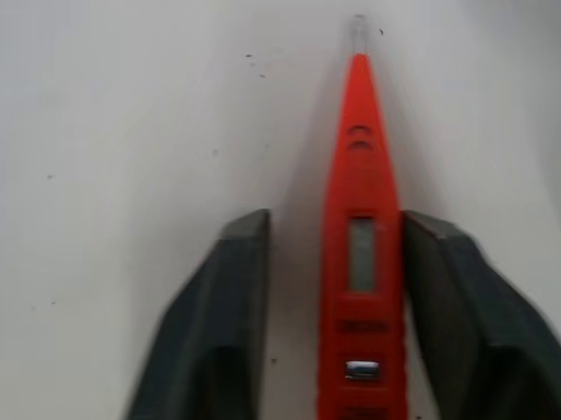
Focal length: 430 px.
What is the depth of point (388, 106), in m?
0.113
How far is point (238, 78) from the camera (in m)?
0.116
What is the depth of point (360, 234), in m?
0.090
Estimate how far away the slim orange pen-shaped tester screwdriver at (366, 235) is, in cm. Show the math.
Actual size ~ 1.7 cm
Edges: (322, 235), (400, 235)
Size in pixels = 400 - 322 = 78 px
Distance = focal length * actual size / size in pixels = 430 * 1.7 / 78 = 9.4 cm
